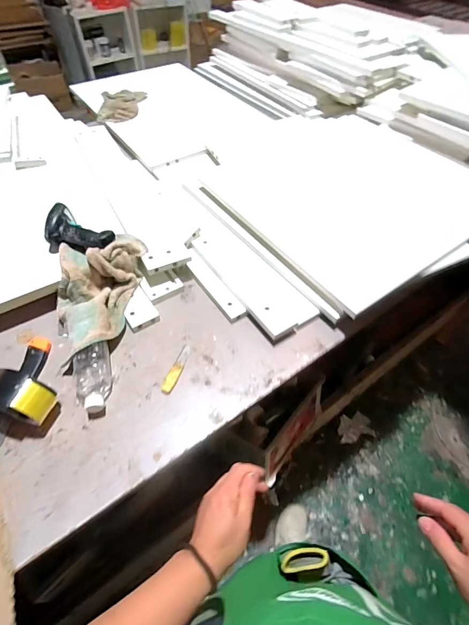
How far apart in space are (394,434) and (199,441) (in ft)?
3.668

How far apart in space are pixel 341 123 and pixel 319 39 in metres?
0.344

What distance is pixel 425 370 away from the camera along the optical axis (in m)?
1.551

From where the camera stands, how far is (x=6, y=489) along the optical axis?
1.704 feet

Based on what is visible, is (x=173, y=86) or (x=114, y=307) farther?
(x=173, y=86)

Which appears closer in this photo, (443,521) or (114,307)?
(443,521)

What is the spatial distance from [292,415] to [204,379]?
40.5 centimetres

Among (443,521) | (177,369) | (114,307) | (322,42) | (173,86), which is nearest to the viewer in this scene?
(443,521)

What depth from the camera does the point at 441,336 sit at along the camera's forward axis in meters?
1.671

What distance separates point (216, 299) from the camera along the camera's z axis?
29.29 inches

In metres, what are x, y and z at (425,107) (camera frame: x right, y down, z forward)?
(0.554, -0.592, 0.991)

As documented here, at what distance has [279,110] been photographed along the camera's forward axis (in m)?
1.262

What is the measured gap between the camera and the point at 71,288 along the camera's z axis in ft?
2.298

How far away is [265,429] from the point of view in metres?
0.874

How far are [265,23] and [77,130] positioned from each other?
81.9 cm

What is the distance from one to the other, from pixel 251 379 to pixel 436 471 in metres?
1.097

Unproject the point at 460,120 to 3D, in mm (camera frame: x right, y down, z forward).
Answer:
(624, -531, 946)

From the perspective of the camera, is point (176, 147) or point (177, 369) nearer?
point (177, 369)

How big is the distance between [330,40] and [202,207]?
0.846 meters

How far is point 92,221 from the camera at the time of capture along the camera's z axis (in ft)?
2.687

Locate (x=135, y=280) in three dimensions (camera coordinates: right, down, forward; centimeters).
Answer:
(-21.6, -7.0, 74.9)

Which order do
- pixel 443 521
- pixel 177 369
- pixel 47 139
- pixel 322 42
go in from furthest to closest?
pixel 322 42 > pixel 47 139 > pixel 177 369 > pixel 443 521

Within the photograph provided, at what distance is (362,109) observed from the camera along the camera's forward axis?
1.127m
